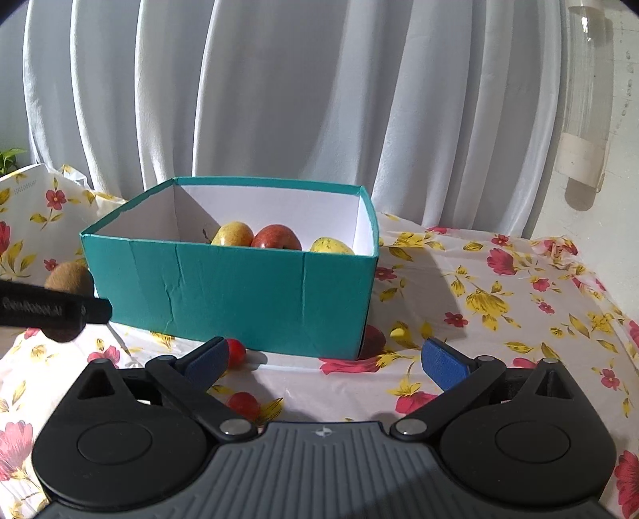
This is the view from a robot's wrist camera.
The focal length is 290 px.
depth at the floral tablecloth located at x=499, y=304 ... 36.5 centimetres
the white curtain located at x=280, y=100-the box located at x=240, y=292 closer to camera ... The box
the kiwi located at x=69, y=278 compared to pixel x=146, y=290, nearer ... The kiwi located at x=69, y=278
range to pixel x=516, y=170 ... 54.6 centimetres
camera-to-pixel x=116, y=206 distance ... 43.2 centimetres
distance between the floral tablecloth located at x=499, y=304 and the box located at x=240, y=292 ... 34.2 centimetres
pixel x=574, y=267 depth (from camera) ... 43.5 centimetres
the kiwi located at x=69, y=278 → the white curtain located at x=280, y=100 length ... 44.0 centimetres
